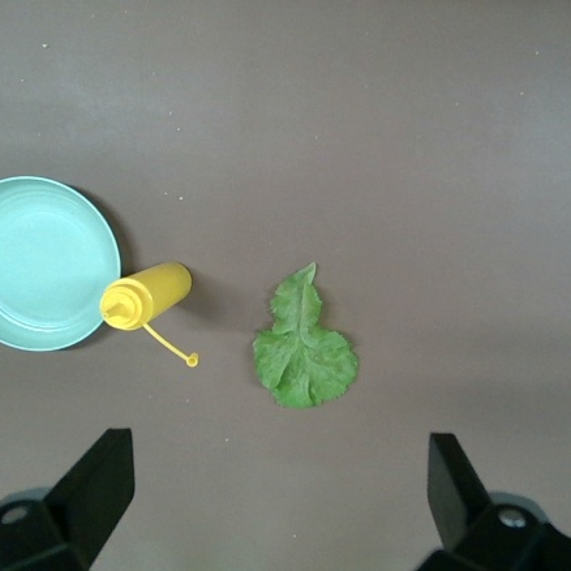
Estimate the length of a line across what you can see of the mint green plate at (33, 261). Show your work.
Real size: about 19.6 cm
Edge pixels: (0, 340), (61, 184)
Apparent size = sqrt((61 - 0)^2 + (340 - 184)^2) = 168 px
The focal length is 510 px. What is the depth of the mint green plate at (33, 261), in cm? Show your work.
Depth = focal length * real size / apparent size = 510 * 19.6 / 168 = 59.5 cm
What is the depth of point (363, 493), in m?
0.621
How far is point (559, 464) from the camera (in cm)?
61.3
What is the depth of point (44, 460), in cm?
62.0
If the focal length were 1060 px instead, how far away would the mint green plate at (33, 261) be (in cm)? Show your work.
Depth = focal length * real size / apparent size = 1060 * 19.6 / 168 = 123.7 cm
